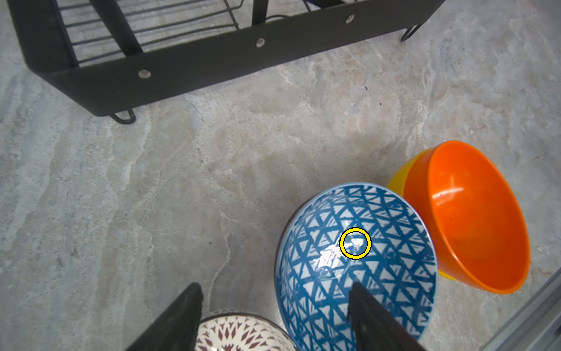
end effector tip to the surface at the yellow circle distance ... 4.4 in
